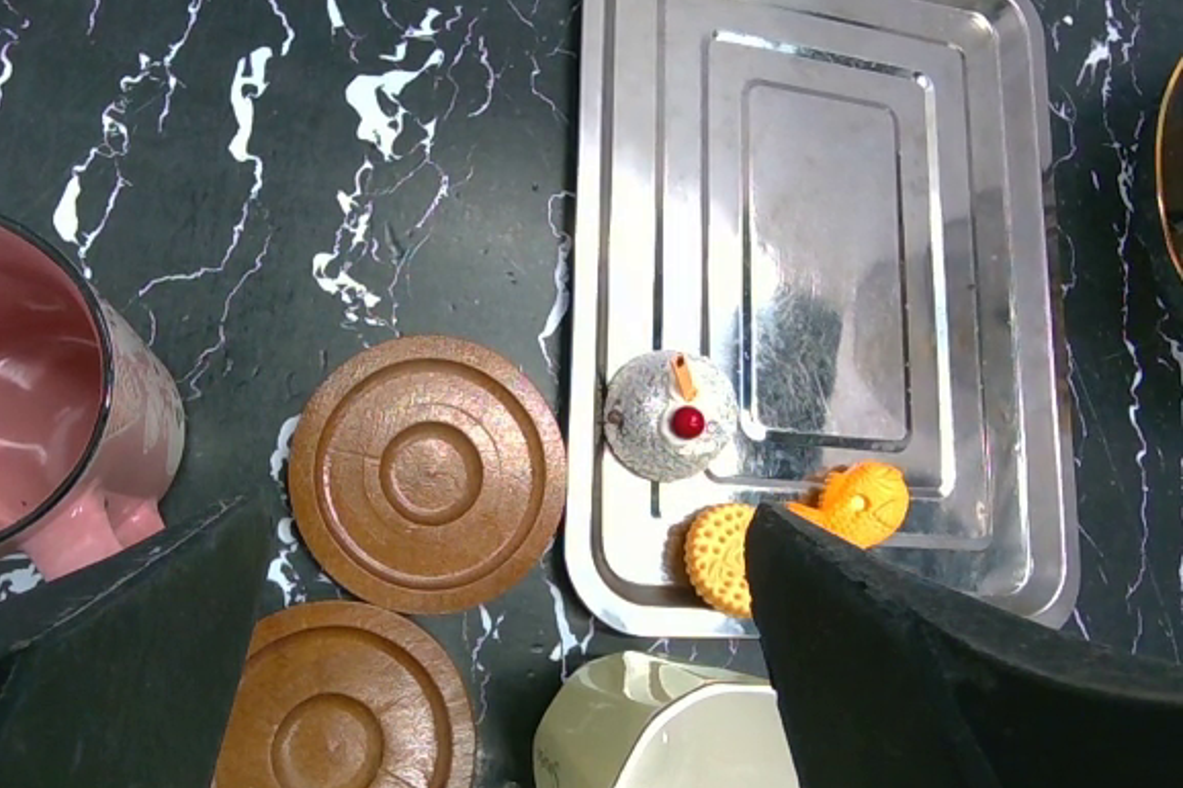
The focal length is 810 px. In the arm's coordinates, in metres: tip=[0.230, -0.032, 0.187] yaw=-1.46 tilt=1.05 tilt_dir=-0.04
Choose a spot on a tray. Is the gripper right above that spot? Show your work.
Tray: pixel (817, 201)
Spot straight below the gripper: (401, 528)
Error right in the image ~ 0.197 m
Error up in the image ~ 0.158 m
Image right, in the arm's axes = (cos(yaw), sin(yaw)) = (cos(-1.46), sin(-1.46)) = (0.111, -0.994)
Image up, in the arm's axes = (-sin(yaw), cos(yaw)) = (0.994, 0.111)
Move = error right * image right + error up * image up = 0.197 * (0.111, -0.994) + 0.158 * (0.994, 0.111) = (0.179, -0.178) m
Target = tip + move = (0.230, -0.032) + (0.179, -0.178) = (0.409, -0.210) m
Length of the move = sqrt(0.179**2 + (-0.178)**2) = 0.252 m
Lined up (within 0.02 m)? 0.252 >= 0.02, so no
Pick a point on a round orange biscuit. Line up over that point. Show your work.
Round orange biscuit: pixel (717, 537)
Spot straight below the gripper: (401, 528)
Error right in the image ~ 0.128 m
Error up in the image ~ -0.003 m
Image right, in the arm's axes = (cos(yaw), sin(yaw)) = (cos(-1.46), sin(-1.46)) = (0.111, -0.994)
Image up, in the arm's axes = (-sin(yaw), cos(yaw)) = (0.994, 0.111)
Move = error right * image right + error up * image up = 0.128 * (0.111, -0.994) + (-0.003) * (0.994, 0.111) = (0.011, -0.128) m
Target = tip + move = (0.230, -0.032) + (0.011, -0.128) = (0.241, -0.160) m
Length of the move = sqrt(0.011**2 + (-0.128)**2) = 0.128 m
Lined up before moving (within 0.02 m)? 0.128 >= 0.02, so no
